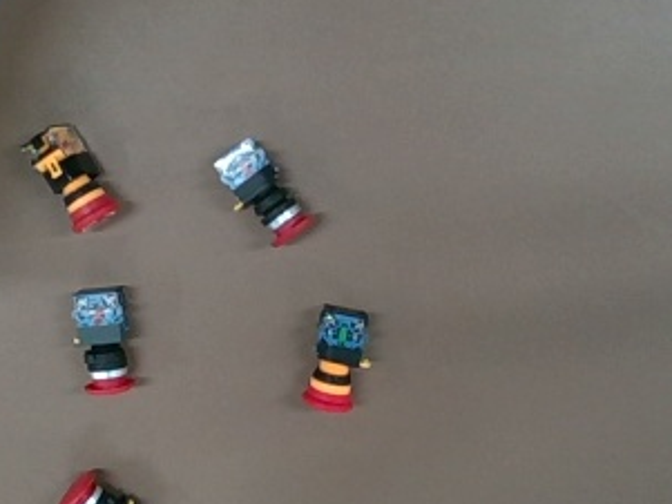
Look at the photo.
Depth to the spot at (170, 415), please. No need to be exact.
From the lens, the spot at (170, 415) is about 67 cm away.
Depth to the spot at (666, 226), please. No need to be exact.
From the lens, the spot at (666, 226) is about 67 cm away.
Depth to the spot at (536, 476), please. No need to be exact.
From the lens, the spot at (536, 476) is about 69 cm away.
Depth to the spot at (467, 391), please. No need to be exact.
From the lens, the spot at (467, 391) is about 68 cm away.
Depth to the spot at (318, 94), please. No need to be exact.
From the lens, the spot at (318, 94) is about 64 cm away.
Depth to the spot at (646, 126), please. No need to be exact.
From the lens, the spot at (646, 126) is about 66 cm away.
Between the spot at (666, 226) and the spot at (536, 476), what's the distance? No need to be exact.
The spot at (666, 226) and the spot at (536, 476) sit about 22 cm from each other.
